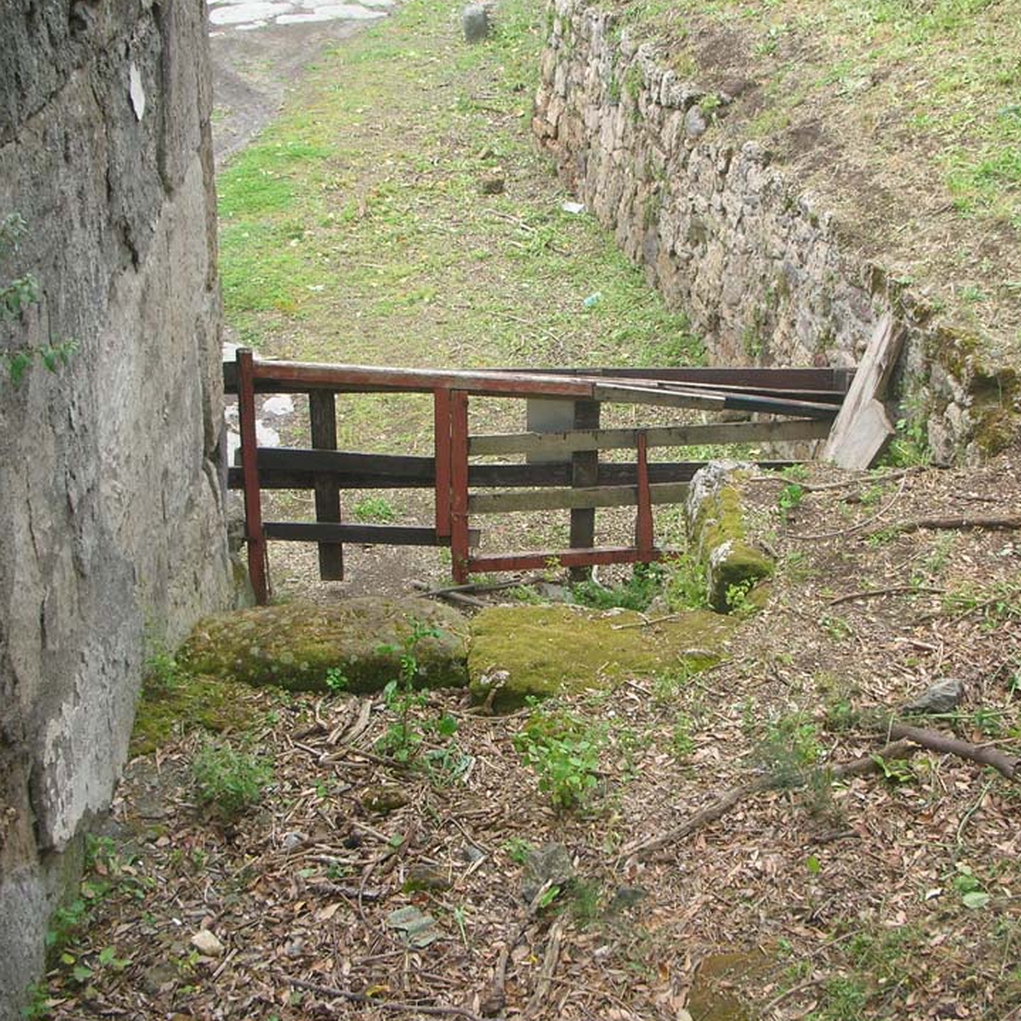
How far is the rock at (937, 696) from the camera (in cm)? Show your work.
Edges: (903, 706), (964, 691)
True size ≈ 20.5 cm
Apparent size = √((964 - 903)² + (706 - 691)²) = 63 px
Focal length ≈ 1470 px
Depth = focal length × true size / apparent size = 1470 × 20.5 / 63 = 478.3 cm
